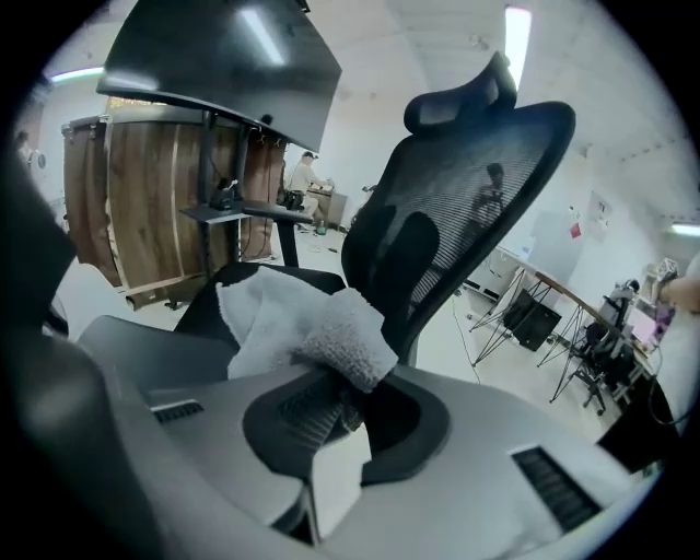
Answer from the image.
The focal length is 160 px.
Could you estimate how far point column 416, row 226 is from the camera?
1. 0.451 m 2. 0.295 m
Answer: 2
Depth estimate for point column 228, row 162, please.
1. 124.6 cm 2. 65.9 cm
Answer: 2
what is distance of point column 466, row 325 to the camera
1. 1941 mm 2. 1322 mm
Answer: 2
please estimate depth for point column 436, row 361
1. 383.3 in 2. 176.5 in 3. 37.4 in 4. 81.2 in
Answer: 3
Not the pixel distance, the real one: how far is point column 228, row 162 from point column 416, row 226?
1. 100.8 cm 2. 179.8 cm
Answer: 1
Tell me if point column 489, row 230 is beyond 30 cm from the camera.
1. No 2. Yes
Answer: 1
